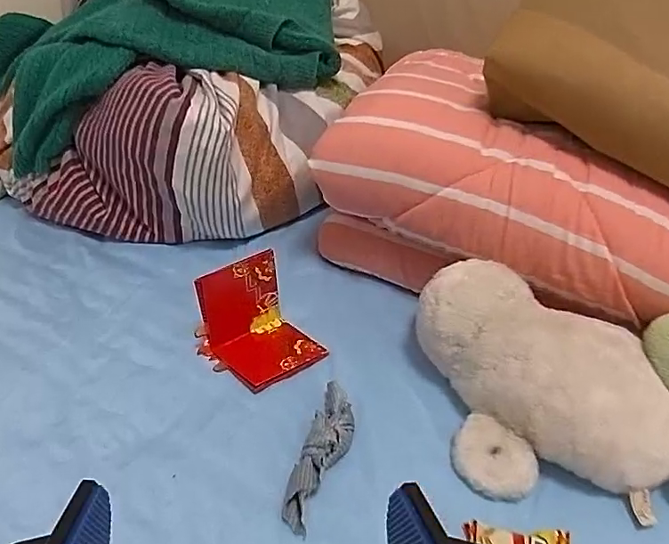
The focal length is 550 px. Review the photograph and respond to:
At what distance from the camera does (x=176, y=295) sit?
0.606 m

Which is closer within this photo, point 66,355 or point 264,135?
point 66,355

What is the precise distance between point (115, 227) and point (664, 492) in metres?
0.701

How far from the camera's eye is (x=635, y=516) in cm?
38.5

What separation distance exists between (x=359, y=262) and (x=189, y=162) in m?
0.222

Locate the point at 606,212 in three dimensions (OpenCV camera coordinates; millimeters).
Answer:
(252, -62, 462)

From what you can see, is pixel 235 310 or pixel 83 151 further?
pixel 83 151

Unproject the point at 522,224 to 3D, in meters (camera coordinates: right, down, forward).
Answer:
(0.173, -0.047, 0.483)

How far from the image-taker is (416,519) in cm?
10.1

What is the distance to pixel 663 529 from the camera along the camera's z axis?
1.227 ft

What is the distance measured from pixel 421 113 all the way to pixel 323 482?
0.364m

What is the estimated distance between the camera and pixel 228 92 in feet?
2.044

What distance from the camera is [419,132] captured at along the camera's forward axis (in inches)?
20.58

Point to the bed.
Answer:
(36, 353)

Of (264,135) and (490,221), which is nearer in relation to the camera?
(490,221)

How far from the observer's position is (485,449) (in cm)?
41.6

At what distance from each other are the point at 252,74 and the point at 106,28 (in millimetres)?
201

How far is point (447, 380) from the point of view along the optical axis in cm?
50.8
